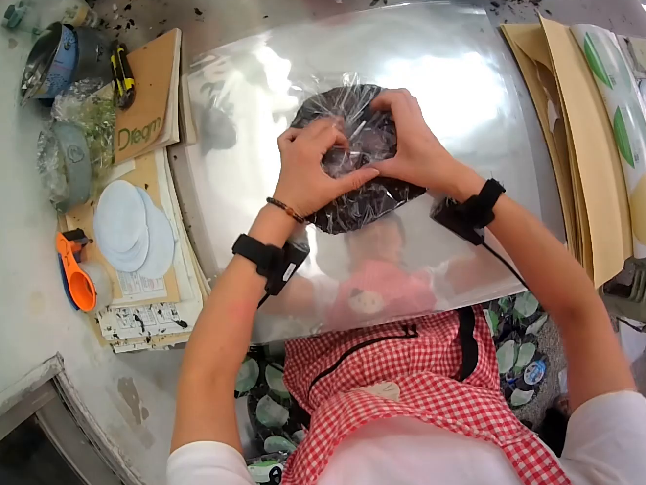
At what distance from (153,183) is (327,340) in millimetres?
389

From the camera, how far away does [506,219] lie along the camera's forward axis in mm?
276

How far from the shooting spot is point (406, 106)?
0.992ft

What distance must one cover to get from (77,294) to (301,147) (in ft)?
1.660

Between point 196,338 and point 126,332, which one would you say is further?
point 126,332

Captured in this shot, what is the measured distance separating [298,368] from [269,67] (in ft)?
1.616

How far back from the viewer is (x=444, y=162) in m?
0.303

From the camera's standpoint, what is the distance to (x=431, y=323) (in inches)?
16.91

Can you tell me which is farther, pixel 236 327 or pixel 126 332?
pixel 126 332

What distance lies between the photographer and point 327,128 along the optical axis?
1.098ft

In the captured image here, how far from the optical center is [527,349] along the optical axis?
0.997m

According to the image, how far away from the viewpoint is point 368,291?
0.538 meters

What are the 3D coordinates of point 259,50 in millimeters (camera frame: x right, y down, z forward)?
(-96, -281, 371)

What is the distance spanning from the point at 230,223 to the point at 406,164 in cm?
26.0

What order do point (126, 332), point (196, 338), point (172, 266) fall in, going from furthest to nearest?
point (126, 332), point (172, 266), point (196, 338)

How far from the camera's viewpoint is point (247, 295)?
30.9 centimetres

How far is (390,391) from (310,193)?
0.771 feet

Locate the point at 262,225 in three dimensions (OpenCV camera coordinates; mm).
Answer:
(-67, -19, 332)

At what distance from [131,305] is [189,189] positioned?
9.80 inches

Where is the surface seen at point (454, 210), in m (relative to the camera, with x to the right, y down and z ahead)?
(0.156, -0.039, 0.332)

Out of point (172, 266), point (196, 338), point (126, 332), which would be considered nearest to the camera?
point (196, 338)

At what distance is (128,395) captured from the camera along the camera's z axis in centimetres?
50.8

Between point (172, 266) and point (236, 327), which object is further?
point (172, 266)
